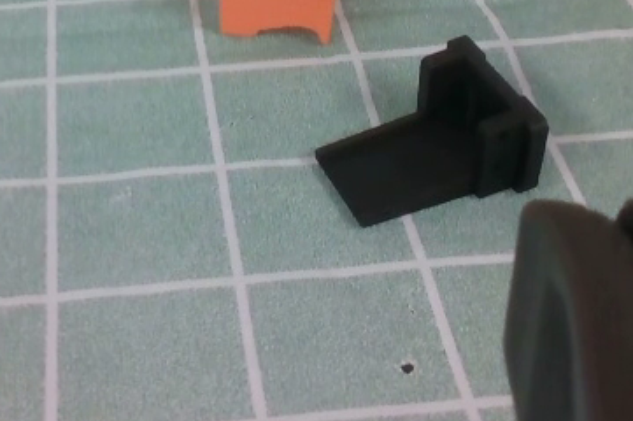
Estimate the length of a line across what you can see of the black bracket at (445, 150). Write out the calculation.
Actual span ≈ 5.5 cm
Endpoints: (359, 224), (515, 91)
Span in pixels = √((515 − 359)² + (224 − 91)²) = 205 px
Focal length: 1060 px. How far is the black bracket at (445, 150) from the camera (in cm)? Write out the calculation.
Depth = focal length × actual span / span in pixels = 1060 × 5.5 / 205 = 28.4 cm
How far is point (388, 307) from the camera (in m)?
0.27
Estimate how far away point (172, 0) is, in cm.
36.4
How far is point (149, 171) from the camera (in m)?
0.30
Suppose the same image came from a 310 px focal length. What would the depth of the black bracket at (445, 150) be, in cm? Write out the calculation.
Depth = focal length × actual span / span in pixels = 310 × 5.5 / 205 = 8.3 cm
